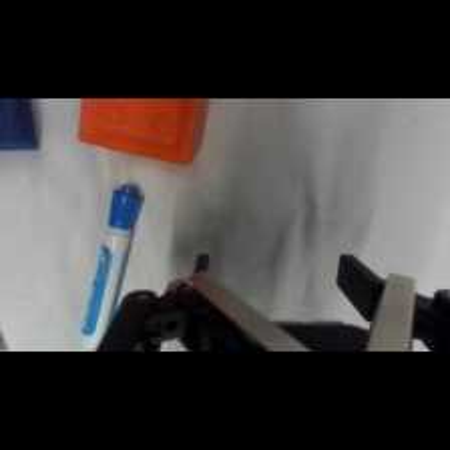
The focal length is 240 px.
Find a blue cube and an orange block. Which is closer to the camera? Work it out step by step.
Blue cube: pixel (17, 131), depth ≈ 14.3 cm
Orange block: pixel (161, 129), depth ≈ 11.8 cm
Compare the depths: 11.8 < 14.3
Answer: orange block
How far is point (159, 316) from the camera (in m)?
0.10
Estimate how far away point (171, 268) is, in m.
0.19
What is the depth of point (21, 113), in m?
0.14
